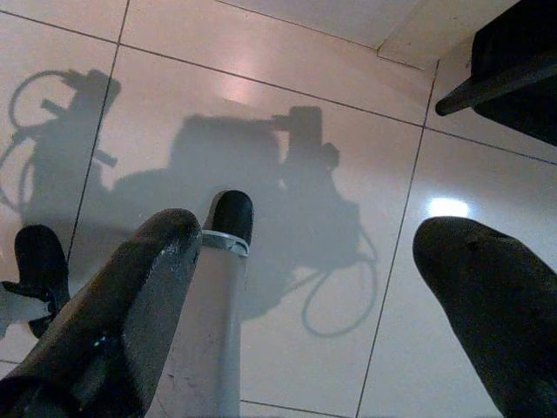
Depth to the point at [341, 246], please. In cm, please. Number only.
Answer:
65.1
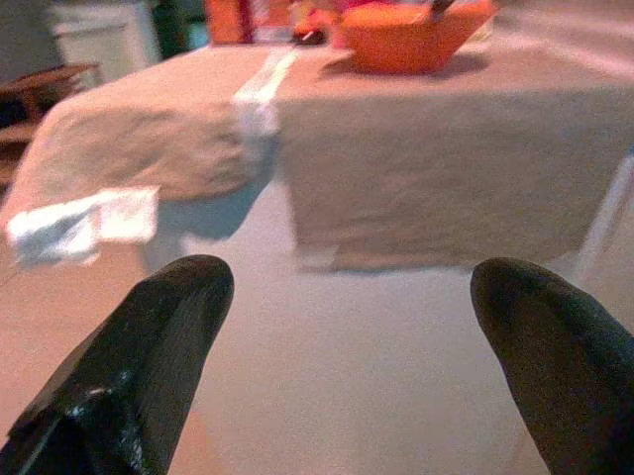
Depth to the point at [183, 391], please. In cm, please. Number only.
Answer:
7.6
